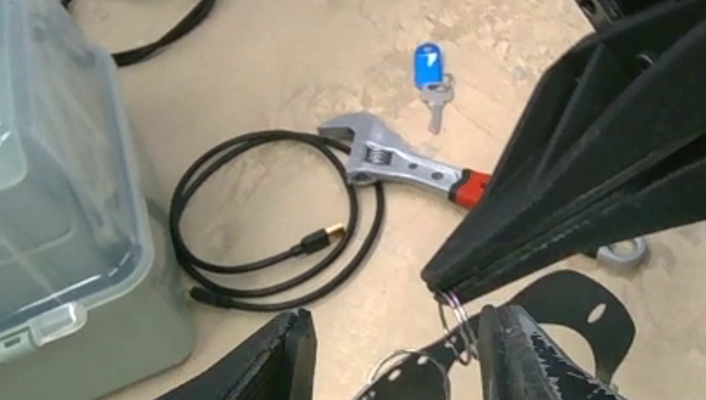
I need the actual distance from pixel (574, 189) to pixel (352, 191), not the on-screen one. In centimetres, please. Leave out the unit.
37.7

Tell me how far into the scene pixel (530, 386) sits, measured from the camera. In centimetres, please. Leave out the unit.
10.3

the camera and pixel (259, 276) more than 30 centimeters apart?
yes

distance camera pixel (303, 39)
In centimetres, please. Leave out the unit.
68.3

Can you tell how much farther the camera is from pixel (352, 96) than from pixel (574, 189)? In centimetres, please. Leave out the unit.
44.6

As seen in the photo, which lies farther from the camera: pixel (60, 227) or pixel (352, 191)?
pixel (352, 191)

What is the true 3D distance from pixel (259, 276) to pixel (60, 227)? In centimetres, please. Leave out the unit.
17.0

